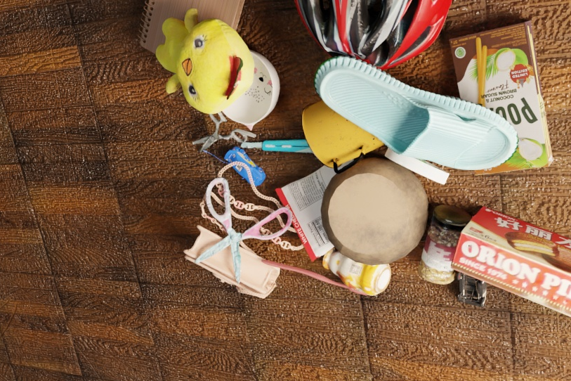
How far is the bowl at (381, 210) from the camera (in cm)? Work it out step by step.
Edges: (320, 210), (428, 210)
Physical span across the view ≈ 15.7 cm
Apparent span = 428 - 320 = 108 px
Focal length ≈ 640 px
Distance = focal length × physical span / apparent span = 640 × 15.7 / 108 = 93.0 cm
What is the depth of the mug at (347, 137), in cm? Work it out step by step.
Edges: (305, 108), (371, 151)
Physical span across the view ≈ 11.2 cm
Apparent span = √((371 - 305)² + (151 - 108)²) = 79 px
Distance = focal length × physical span / apparent span = 640 × 11.2 / 79 = 90.7 cm
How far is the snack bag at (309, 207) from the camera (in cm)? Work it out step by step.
Edges: (299, 179), (333, 247)
Physical span across the view ≈ 12.0 cm
Apparent span = √((333 - 299)² + (247 - 179)²) = 76 px
Distance = focal length × physical span / apparent span = 640 × 12.0 / 76 = 101.1 cm
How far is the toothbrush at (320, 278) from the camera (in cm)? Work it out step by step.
Edges: (263, 260), (362, 292)
Physical span across the view ≈ 16.8 cm
Apparent span = √((362 - 263)² + (292 - 260)²) = 104 px
Distance = focal length × physical span / apparent span = 640 × 16.8 / 104 = 103.4 cm
